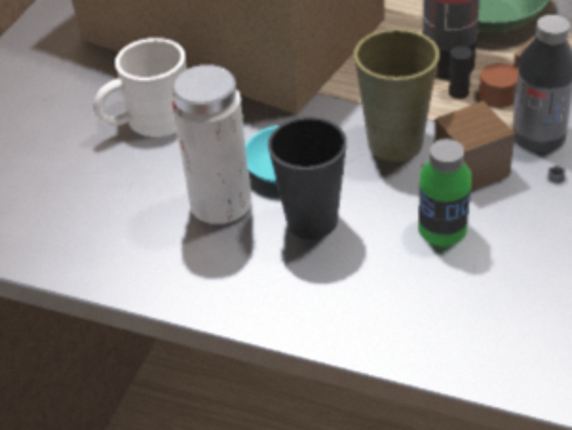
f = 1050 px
Between pixel [151, 134] and the jar at [211, 143], what's closest to the camera?
The jar at [211, 143]

Please estimate how far pixel [122, 23] lies from the jar at [211, 143]. I need it in inches.
12.4 inches

If I'm looking through this camera, how far away is pixel [502, 385] (inches)?
34.0 inches

what depth is pixel [508, 351] at
I need it in inches.
35.0 inches

